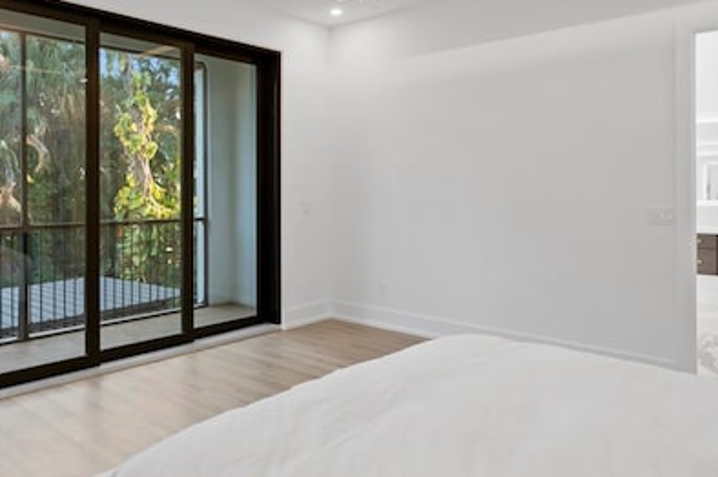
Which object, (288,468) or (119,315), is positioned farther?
(119,315)

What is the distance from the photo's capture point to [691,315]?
4000 millimetres

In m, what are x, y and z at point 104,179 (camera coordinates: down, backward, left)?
(-0.43, -3.89, 1.84)

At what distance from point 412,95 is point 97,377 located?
11.3 feet

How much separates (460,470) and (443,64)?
4.10 m

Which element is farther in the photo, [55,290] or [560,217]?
[560,217]

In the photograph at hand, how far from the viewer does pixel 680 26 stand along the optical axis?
3896 mm

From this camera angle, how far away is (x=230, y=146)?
507 centimetres

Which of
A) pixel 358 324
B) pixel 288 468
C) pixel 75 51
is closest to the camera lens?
pixel 288 468

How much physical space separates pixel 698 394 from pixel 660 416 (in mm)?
318

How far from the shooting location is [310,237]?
556 centimetres

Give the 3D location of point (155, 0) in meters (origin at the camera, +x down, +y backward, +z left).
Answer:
(-1.79, -3.97, 1.52)

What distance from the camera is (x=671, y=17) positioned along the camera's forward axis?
3.92 m

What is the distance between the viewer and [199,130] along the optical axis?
467cm

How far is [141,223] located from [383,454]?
3.40 metres

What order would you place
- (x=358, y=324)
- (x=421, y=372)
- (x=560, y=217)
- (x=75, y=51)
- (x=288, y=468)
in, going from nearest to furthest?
(x=288, y=468) → (x=421, y=372) → (x=75, y=51) → (x=560, y=217) → (x=358, y=324)

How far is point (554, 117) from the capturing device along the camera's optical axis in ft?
14.5

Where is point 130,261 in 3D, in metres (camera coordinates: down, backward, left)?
(0.18, -4.21, 1.77)

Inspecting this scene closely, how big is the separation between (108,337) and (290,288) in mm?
1771

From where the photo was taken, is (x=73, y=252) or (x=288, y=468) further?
(x=73, y=252)

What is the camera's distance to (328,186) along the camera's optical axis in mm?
5707

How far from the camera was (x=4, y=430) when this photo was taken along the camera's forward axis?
9.45ft

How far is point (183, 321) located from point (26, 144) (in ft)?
6.11
